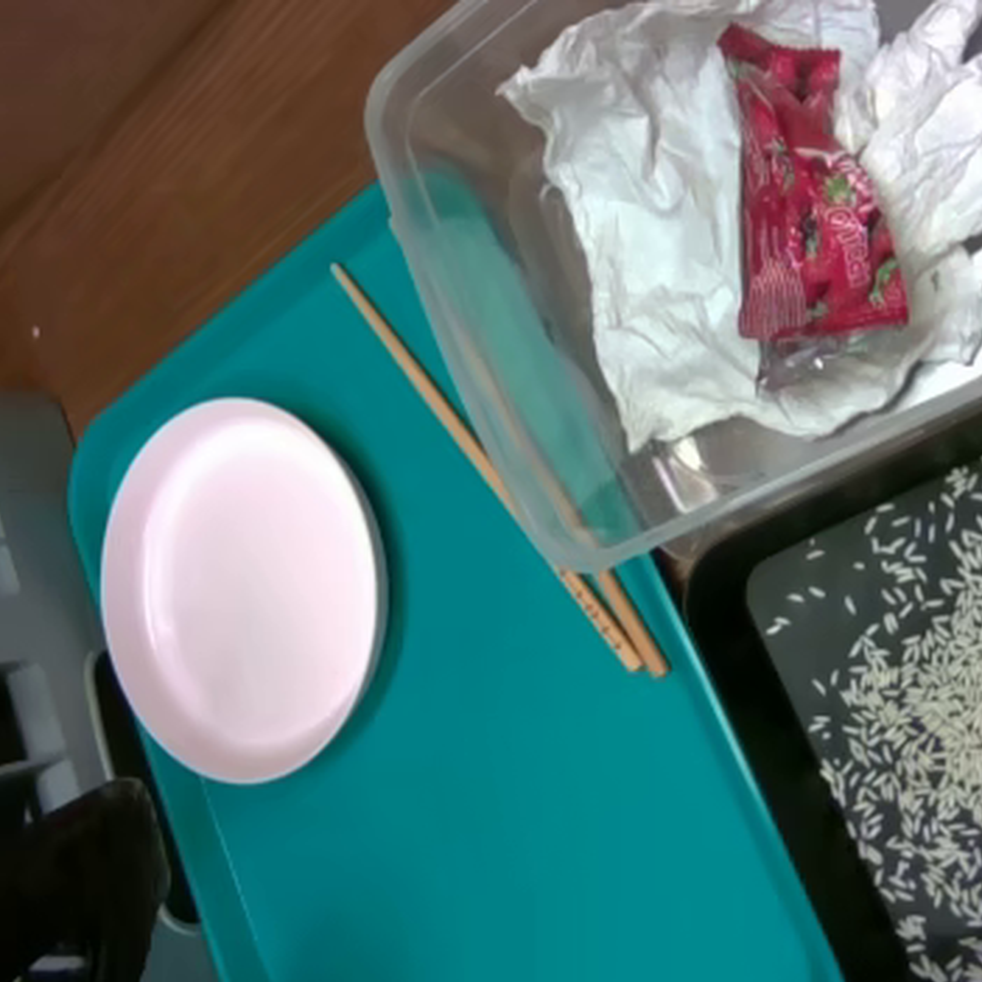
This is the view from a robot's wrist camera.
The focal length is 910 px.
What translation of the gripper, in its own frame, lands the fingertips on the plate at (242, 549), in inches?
The fingertips will meet the plate at (242, 549) after a gripper-frame move of 7.0 in left, 5.6 in down and 13.1 in forward.

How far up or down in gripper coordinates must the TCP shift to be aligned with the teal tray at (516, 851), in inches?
The up/down offset of the teal tray at (516, 851) from the tool axis, in the tool frame, is 9.0 in down.

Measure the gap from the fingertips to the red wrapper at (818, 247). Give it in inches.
About 9.4 in straight-line.

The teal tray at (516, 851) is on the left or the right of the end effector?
Hmm, left.

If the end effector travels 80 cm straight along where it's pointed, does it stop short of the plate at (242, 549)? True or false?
False.

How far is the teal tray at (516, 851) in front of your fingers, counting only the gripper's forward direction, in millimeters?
Something like 221 mm.

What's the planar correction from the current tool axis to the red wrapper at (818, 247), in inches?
In the gripper frame, pointing the fingers straight at the red wrapper at (818, 247) calls for a shift of 2.8 in right and 0.9 in up.

